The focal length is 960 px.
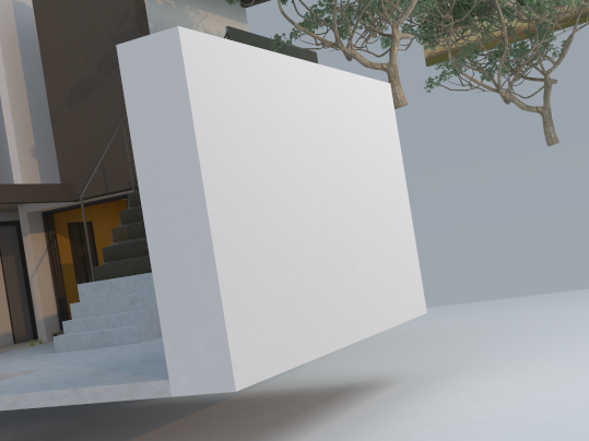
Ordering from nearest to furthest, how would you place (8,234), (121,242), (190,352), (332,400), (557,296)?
1. (190,352)
2. (332,400)
3. (121,242)
4. (8,234)
5. (557,296)

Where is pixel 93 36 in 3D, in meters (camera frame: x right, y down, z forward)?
(-2.89, -2.65, 13.80)

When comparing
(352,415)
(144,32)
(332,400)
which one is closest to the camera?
(352,415)

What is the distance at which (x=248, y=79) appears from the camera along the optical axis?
698 cm

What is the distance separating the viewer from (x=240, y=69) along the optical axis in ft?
22.6

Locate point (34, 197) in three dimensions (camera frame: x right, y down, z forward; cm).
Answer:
(-364, -34, 1329)

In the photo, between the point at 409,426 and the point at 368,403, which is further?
the point at 368,403

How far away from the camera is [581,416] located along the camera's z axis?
22.9 ft

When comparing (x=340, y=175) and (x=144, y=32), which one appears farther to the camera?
(x=144, y=32)

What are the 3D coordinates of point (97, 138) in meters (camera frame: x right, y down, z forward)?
(-2.85, -1.20, 13.84)

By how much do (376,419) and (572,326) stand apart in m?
5.25

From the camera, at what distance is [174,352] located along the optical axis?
6.26 m

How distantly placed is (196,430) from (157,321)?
226cm

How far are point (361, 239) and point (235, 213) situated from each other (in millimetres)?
2308

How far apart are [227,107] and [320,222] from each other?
155 cm

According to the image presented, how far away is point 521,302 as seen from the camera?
16.9m

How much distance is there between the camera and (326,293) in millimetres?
7655

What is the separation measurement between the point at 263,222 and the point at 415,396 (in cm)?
283

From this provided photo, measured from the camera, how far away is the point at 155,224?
628 centimetres

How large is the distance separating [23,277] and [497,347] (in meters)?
8.17

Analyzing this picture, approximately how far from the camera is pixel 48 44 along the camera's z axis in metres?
14.1

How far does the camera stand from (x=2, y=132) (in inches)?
629

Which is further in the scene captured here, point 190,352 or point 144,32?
point 144,32
